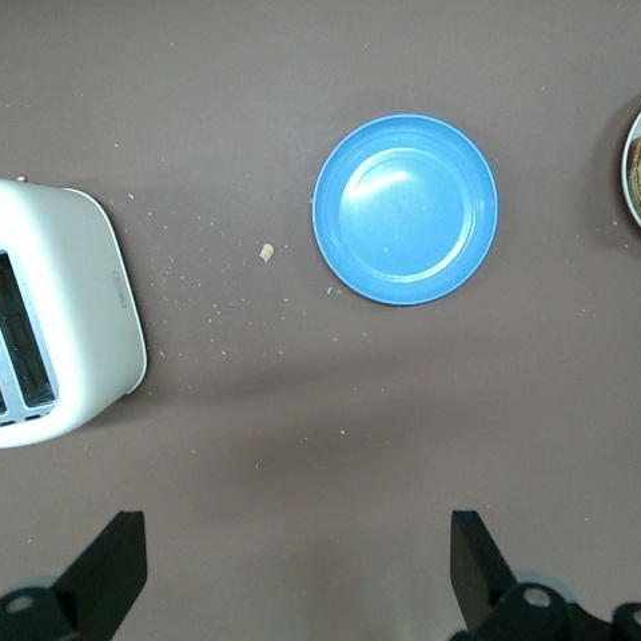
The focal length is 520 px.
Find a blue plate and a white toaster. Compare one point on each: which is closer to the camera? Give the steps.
Blue plate: pixel (403, 194), depth ≈ 56.1 cm
White toaster: pixel (18, 306), depth ≈ 43.1 cm
Compare the depths: 43.1 < 56.1
Closer: white toaster
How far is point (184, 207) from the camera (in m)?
0.562
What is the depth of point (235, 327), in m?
0.585
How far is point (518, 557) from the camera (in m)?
0.645
